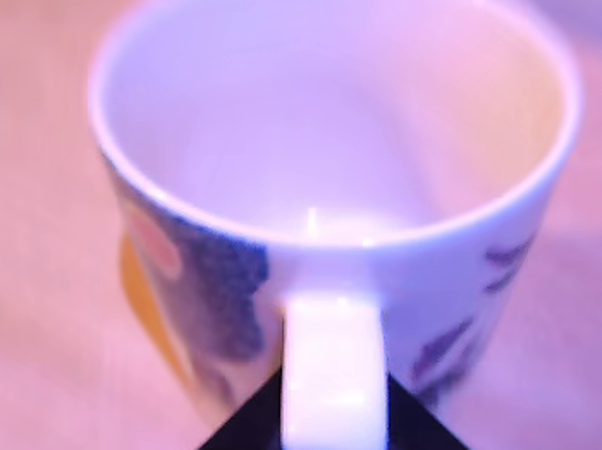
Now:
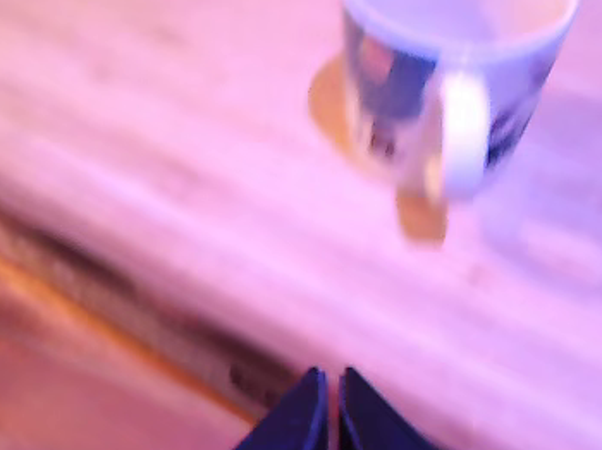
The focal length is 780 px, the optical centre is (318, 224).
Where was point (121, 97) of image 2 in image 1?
out of view
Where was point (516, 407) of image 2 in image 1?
out of view
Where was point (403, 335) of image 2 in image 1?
out of view
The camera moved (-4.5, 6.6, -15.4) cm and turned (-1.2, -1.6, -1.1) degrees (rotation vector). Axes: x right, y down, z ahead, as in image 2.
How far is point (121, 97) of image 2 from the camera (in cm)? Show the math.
Same point in image 1: out of view, so can't triangulate
Estimated depth ~ 36.9 cm
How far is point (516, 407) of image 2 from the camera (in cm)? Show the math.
Same point in image 1: out of view, so can't triangulate
Estimated depth ~ 27.1 cm
